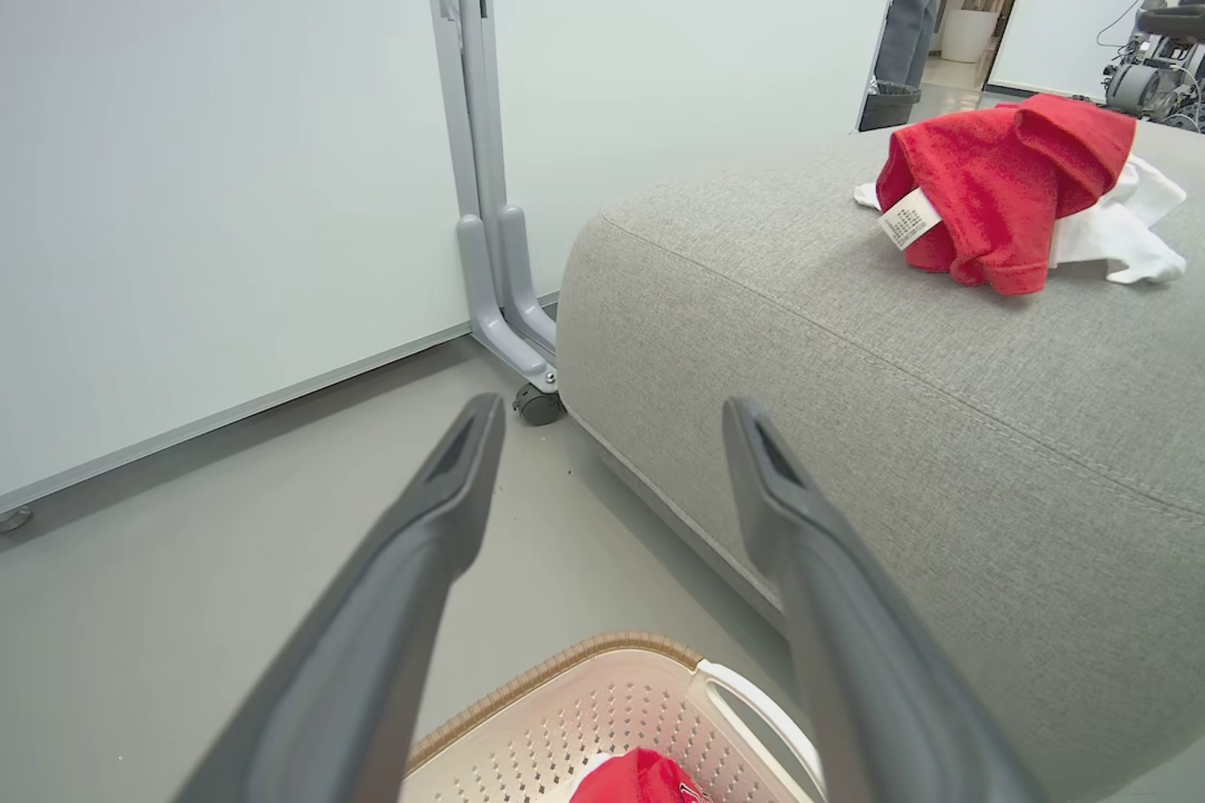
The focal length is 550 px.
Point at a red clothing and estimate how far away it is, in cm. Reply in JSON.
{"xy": [1011, 165], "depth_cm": 30.1}
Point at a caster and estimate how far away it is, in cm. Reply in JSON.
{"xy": [539, 408], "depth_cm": 74.9}
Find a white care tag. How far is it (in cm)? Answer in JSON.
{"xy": [912, 215], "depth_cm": 33.0}
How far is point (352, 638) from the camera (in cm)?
6.1
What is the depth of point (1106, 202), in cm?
36.0
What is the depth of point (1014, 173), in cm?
30.0
